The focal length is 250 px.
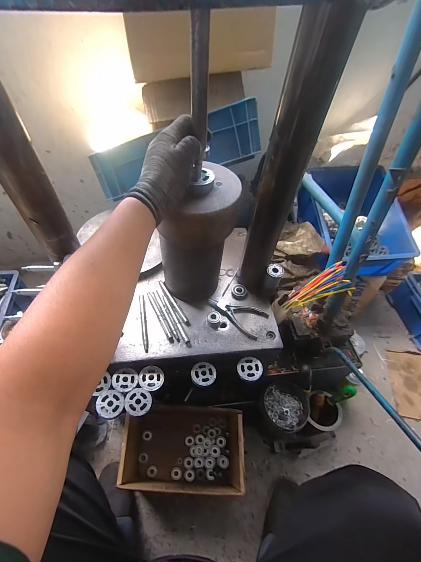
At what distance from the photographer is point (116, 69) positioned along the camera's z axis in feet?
2.542

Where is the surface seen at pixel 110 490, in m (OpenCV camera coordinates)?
(-0.280, 0.594, 0.625)

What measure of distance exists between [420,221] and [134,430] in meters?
1.501

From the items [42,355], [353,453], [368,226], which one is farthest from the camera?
[353,453]

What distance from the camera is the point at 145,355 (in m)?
0.497

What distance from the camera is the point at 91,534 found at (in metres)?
0.354

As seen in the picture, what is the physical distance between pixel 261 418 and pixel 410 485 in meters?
0.477

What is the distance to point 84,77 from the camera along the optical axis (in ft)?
2.486

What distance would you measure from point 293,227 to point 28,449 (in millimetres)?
931

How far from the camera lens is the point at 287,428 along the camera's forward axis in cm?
66.1

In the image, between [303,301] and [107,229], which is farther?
[303,301]

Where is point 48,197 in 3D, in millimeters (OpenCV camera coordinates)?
(-257, -127, 396)

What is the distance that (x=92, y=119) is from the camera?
2.751ft

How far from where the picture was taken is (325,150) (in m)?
1.056

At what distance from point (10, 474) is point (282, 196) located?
47.2cm

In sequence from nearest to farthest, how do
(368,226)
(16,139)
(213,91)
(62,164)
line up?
(16,139) → (368,226) → (213,91) → (62,164)

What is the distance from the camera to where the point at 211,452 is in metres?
0.724

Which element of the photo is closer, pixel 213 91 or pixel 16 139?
pixel 16 139

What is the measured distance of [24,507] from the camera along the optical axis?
0.468 ft

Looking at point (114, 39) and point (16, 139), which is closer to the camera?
point (16, 139)

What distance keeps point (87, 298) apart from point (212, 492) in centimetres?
59.7

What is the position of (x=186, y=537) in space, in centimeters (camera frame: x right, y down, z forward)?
(-6.7, 71.7, 62.0)

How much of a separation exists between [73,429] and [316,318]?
0.611 metres
